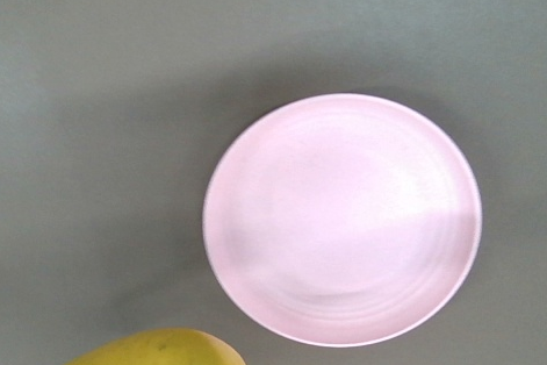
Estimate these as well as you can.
- true width of the pink plate: 199 millimetres
